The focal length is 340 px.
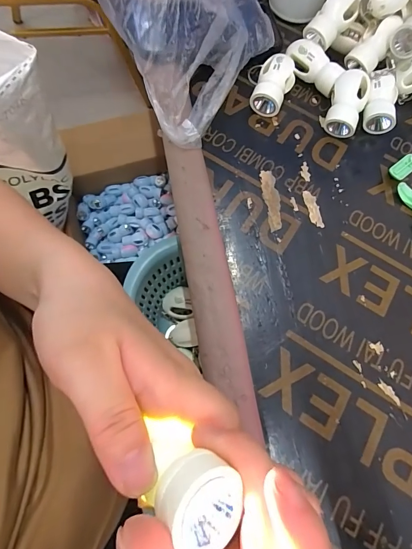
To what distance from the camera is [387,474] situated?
24.2 cm

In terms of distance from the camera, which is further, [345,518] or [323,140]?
[323,140]

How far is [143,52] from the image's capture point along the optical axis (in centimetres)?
28.5

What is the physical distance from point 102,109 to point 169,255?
1.035 meters

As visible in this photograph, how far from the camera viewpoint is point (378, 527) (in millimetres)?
236

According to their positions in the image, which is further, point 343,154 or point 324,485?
point 343,154

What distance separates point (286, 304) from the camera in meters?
0.273

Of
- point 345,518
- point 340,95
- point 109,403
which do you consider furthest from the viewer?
point 340,95

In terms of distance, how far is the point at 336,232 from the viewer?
0.285 m

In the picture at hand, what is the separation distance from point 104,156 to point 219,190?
72.2 cm

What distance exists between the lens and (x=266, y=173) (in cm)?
30.2

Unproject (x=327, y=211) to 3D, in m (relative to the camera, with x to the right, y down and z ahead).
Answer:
(0.110, -0.058, 0.291)

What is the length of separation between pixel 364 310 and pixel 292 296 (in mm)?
59

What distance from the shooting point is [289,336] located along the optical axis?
0.267 metres

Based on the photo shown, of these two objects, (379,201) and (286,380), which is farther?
(379,201)

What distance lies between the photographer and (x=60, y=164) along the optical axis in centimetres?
66.3

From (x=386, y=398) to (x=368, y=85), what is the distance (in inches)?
10.74

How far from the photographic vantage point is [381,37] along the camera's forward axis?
286 millimetres

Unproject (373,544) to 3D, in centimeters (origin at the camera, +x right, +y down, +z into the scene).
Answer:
(10.8, 16.8, 23.4)

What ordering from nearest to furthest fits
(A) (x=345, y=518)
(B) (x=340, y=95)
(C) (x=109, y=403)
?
(C) (x=109, y=403) < (A) (x=345, y=518) < (B) (x=340, y=95)

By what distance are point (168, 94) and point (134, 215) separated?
0.679 metres

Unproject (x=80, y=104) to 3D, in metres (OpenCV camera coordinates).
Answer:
(-0.427, -0.597, 1.170)

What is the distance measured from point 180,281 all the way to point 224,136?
18.3cm
